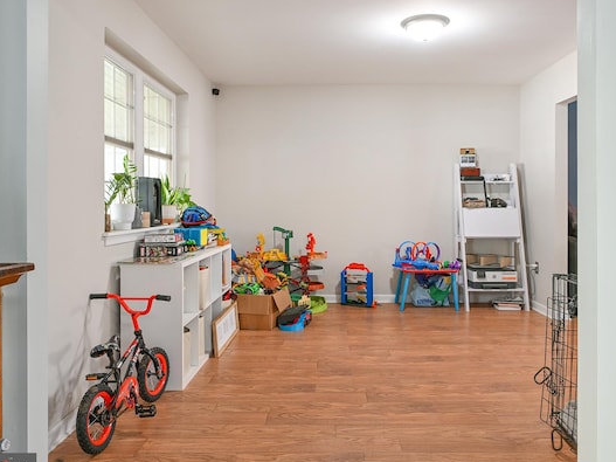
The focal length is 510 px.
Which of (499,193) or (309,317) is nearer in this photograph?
(309,317)

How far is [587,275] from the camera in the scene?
160 centimetres

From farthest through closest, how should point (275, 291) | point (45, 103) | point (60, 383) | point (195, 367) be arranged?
1. point (275, 291)
2. point (195, 367)
3. point (60, 383)
4. point (45, 103)

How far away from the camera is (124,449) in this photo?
7.74 ft

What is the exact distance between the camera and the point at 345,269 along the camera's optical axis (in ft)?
19.3

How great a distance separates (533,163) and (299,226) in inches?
108

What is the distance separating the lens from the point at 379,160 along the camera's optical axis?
6046mm

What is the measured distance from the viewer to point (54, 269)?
249cm

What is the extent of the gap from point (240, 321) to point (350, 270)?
5.48 ft

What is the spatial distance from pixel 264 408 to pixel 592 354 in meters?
1.77

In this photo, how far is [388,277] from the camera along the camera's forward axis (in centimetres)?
606

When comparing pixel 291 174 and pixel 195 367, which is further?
pixel 291 174

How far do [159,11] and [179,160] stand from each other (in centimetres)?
151

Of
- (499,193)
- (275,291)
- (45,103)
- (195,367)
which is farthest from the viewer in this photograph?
(499,193)

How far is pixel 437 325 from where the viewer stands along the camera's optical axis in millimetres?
4840

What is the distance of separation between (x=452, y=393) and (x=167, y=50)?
11.2ft

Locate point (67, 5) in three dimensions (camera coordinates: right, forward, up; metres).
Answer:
(-1.20, 2.61, 1.13)

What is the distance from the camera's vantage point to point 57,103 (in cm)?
254

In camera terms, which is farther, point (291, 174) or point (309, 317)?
point (291, 174)

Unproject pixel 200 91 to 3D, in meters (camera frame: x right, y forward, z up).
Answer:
(-1.11, 5.35, 1.44)

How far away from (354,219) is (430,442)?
387cm

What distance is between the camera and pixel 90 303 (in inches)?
112

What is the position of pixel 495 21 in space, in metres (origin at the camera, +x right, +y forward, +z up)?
(1.46, 3.93, 1.63)
